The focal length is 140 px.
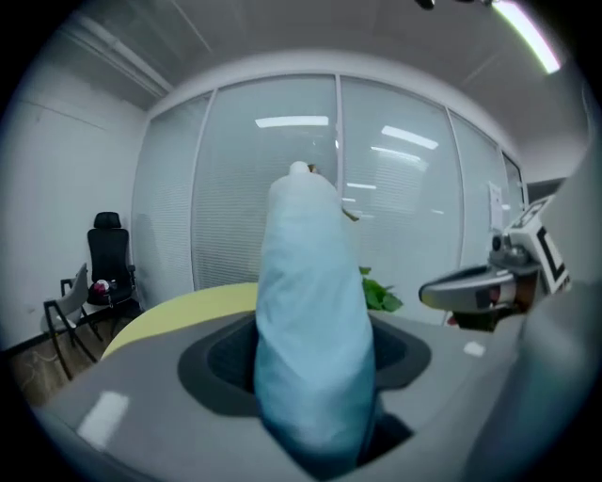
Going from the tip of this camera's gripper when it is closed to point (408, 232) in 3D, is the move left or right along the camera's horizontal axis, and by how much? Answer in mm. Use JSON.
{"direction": "right", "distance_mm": 706}

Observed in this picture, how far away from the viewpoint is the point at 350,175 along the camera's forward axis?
0.837 metres

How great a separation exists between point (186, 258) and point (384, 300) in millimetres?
1323

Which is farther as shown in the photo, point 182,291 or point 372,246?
point 182,291

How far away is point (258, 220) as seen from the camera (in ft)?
2.938

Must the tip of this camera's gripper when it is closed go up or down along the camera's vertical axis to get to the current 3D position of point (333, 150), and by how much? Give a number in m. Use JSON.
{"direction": "up", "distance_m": 0.646}

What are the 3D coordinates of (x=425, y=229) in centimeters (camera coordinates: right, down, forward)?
(86.5, -8.0, 82.2)

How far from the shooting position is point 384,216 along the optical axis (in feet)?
2.759

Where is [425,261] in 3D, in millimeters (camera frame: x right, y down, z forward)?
(882, 150, 833)

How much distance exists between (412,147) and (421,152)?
89 mm

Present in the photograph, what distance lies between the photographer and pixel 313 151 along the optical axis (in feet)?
2.746

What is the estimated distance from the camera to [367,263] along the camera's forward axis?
869 millimetres

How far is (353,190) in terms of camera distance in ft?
2.770

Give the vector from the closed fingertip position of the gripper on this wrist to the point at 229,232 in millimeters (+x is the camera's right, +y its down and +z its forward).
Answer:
(-513, -105, 804)

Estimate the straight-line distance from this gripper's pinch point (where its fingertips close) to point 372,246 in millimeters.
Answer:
867

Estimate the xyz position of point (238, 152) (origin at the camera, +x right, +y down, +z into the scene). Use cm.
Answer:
(-46.3, -63.2, 86.6)

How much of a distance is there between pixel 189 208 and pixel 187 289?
0.674 meters

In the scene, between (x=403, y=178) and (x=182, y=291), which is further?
(x=182, y=291)

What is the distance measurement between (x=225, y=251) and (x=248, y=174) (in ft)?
1.835

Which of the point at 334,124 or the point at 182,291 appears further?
the point at 182,291

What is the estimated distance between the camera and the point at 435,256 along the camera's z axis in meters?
0.825

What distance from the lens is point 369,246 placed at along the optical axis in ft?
2.826

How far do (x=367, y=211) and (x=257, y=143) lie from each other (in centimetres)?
87.9

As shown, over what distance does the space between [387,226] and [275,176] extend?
0.797 metres

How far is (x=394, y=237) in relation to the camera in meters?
0.844
